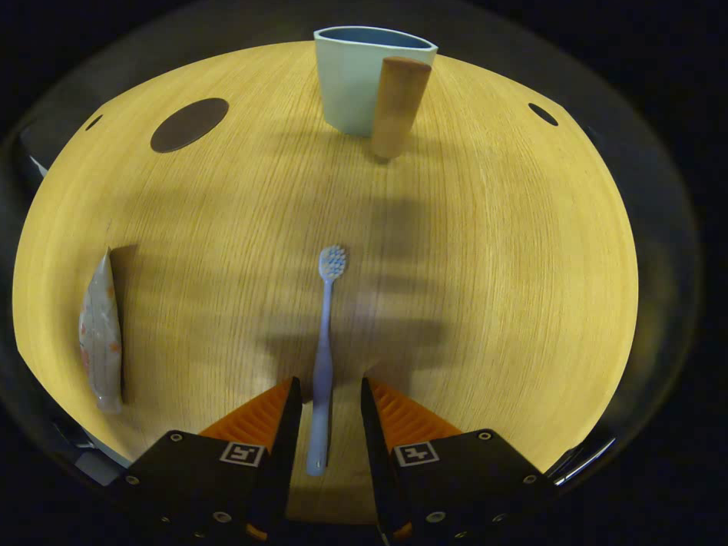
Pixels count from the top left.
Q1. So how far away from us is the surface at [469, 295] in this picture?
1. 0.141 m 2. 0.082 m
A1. 1.

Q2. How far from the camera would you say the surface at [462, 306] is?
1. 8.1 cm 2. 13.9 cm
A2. 2.

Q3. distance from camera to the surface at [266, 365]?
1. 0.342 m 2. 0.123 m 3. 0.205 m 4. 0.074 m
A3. 2.

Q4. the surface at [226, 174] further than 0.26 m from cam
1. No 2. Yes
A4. 1.

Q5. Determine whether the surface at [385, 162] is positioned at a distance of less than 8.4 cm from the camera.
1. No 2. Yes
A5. 1.

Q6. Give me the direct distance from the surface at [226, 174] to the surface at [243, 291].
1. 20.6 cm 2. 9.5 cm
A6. 2.

